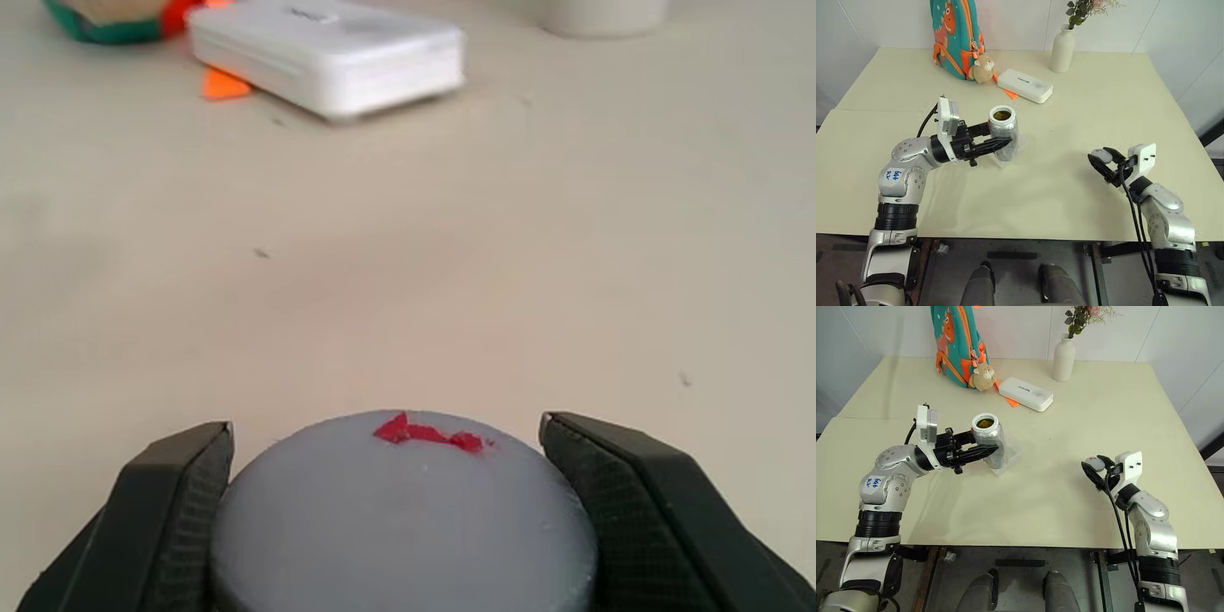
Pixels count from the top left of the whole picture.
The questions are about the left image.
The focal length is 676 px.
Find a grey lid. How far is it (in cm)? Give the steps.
Location: (405, 565)
Edges: (213, 568), (595, 568)
Apparent size = 595 - 213 = 382 px
True size ≈ 4.3 cm
Depth = focal length × true size / apparent size = 676 × 4.3 / 382 = 7.6 cm
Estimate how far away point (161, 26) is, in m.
0.44
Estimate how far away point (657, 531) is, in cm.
6.7
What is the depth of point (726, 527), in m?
0.07
